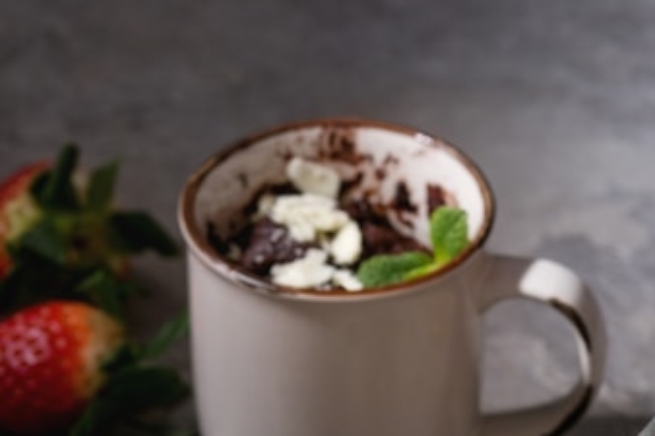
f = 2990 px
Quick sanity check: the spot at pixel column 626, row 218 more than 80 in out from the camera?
No.
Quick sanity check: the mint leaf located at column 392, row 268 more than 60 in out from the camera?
No.
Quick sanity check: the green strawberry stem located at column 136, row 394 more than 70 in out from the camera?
No.
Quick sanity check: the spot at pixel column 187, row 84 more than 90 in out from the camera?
No.
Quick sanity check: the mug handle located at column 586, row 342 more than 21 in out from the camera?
Yes.
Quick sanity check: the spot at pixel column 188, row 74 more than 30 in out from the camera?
Yes.
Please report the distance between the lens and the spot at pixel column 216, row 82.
~45.0 in.
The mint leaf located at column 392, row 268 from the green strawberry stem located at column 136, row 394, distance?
~4.7 in.
